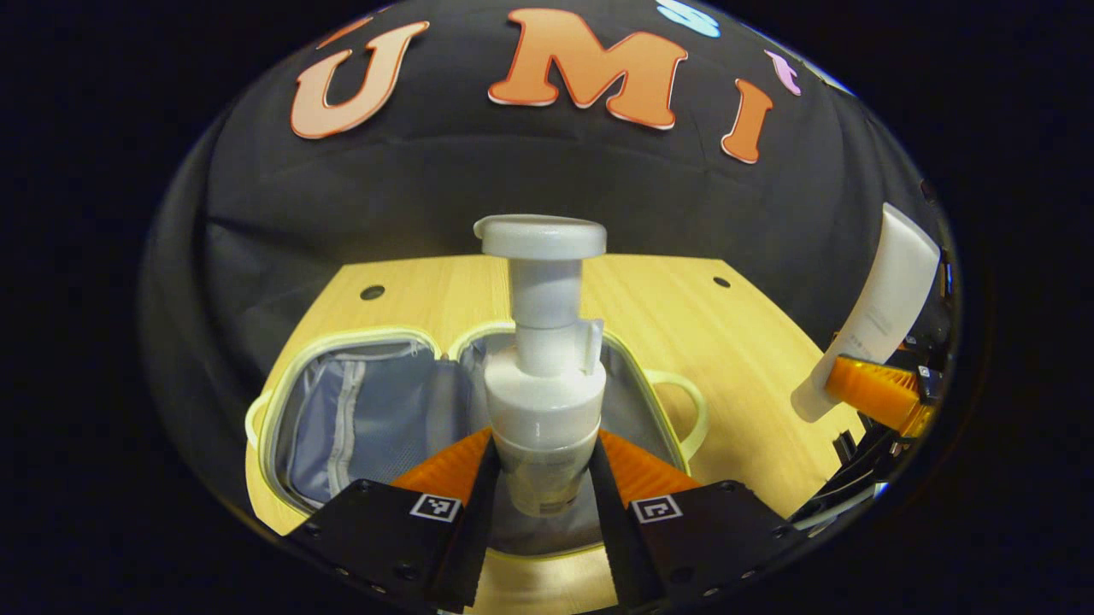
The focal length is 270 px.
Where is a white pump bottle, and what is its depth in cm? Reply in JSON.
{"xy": [544, 374], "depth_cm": 9.2}
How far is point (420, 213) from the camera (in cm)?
49.6
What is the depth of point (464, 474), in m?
0.089
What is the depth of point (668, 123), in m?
0.409
